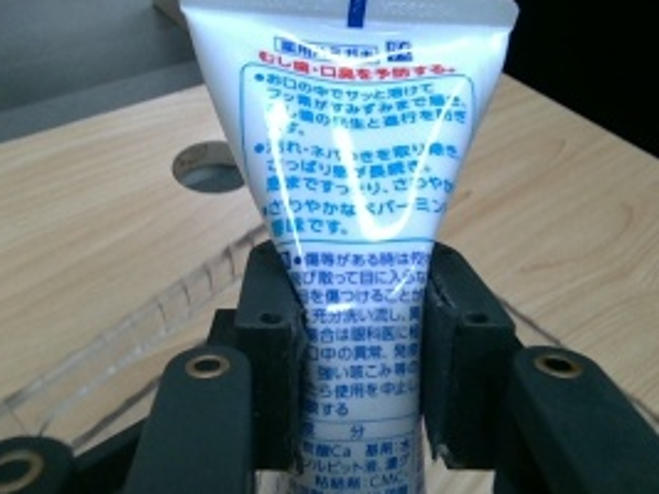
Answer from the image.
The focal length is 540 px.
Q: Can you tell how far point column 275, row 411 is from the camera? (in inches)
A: 3
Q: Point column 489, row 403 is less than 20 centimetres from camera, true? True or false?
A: True.
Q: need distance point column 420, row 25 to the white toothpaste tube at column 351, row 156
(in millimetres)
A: 28
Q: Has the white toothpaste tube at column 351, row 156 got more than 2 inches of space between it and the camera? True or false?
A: True.
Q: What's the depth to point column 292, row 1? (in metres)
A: 0.10
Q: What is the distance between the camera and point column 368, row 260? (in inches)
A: 4
